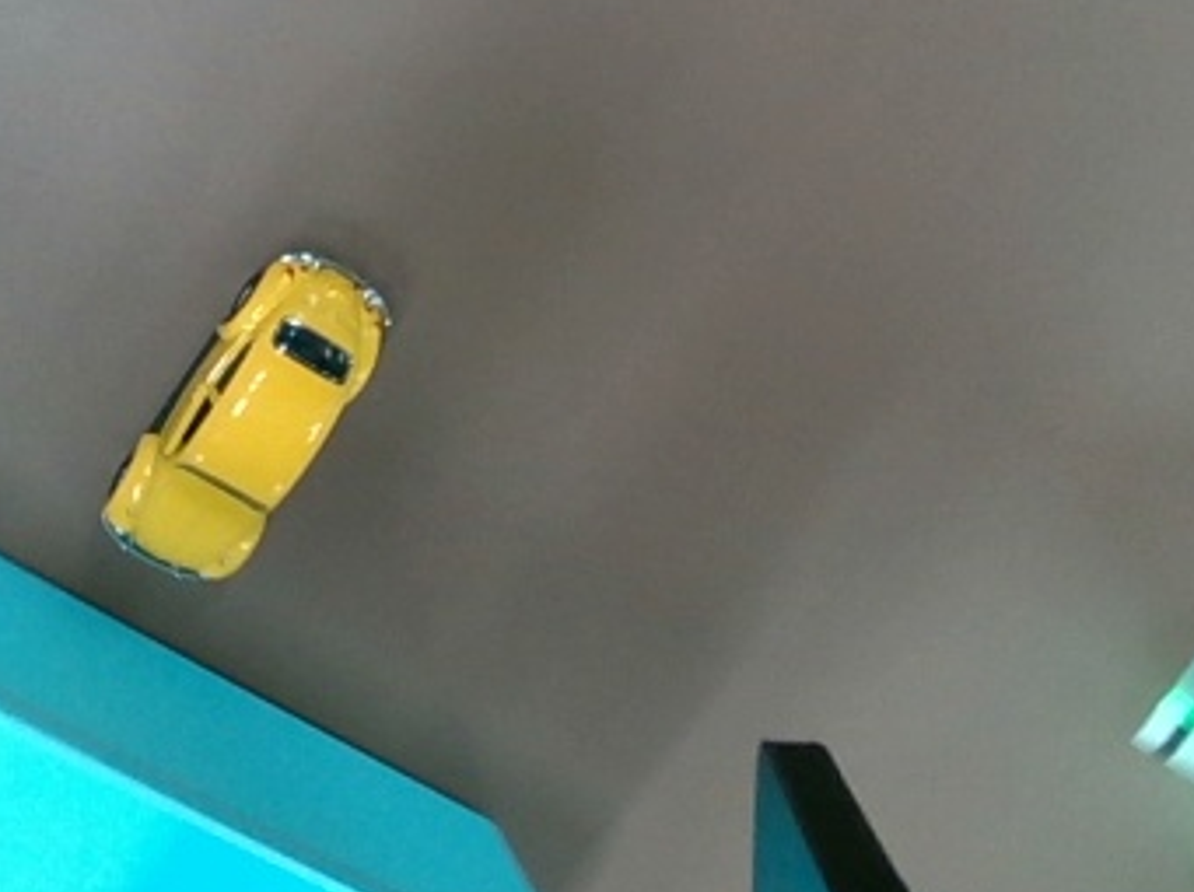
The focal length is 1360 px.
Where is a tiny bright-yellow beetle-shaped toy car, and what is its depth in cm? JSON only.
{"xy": [243, 421], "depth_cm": 37.8}
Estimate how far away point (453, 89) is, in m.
0.413
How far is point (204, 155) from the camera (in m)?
0.403
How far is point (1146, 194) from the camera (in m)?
0.465
